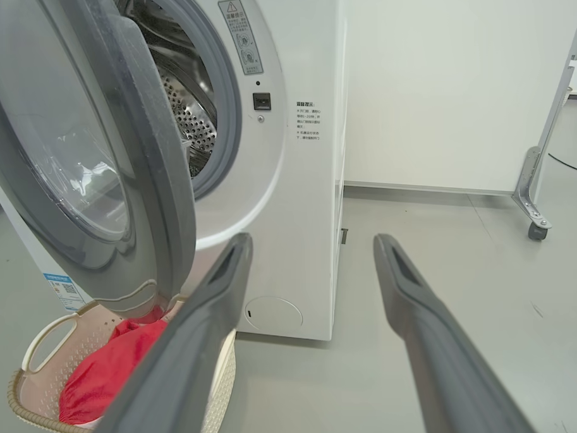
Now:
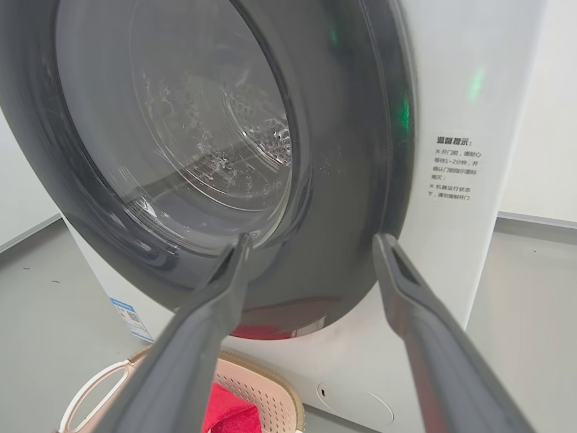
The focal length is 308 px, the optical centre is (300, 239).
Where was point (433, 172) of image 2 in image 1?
[297, 123]
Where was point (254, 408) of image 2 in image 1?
hidden
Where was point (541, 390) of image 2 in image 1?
hidden
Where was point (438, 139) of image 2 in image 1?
[297, 103]
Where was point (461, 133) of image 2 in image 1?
[307, 97]
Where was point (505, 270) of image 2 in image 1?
[386, 225]
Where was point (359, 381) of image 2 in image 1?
[275, 294]
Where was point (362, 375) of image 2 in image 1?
[277, 288]
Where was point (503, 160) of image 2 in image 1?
[332, 113]
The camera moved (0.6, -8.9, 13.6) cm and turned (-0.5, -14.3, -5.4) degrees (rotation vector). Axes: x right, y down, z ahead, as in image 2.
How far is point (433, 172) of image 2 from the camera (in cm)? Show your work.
Match in image 1: (297, 123)
Lens distortion: small
Corrected for the turn = (297, 123) rotated by (0.5, 14.3, 5.4) degrees = (387, 120)
Shift in y = 120 - 172 = -52 px
Pixels from centre = 120 - 239 = -119 px
Depth = (focal length * move down - pixels from centre * move ahead) / shift = (308 * (-8.9) - (-119) * 13.6) / (-52) = (-2741.2 - (-1618.4)) / (-52) = -1122.8 / (-52) = 21.6 cm
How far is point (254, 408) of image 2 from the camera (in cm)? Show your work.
Match in image 1: hidden, so can't triangulate
Depth by eye ~ 43.3 cm
